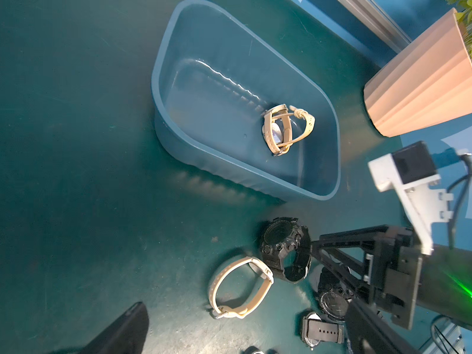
Does hugging the right side of the frame give less or more clearance from the blue-grey storage box at pixel 157,91 than hugging the left side?
Answer: more
Suppose the image is mirrored across its vertical midline. Is the blue-grey storage box at pixel 157,91 then right or left of centre?
Answer: right
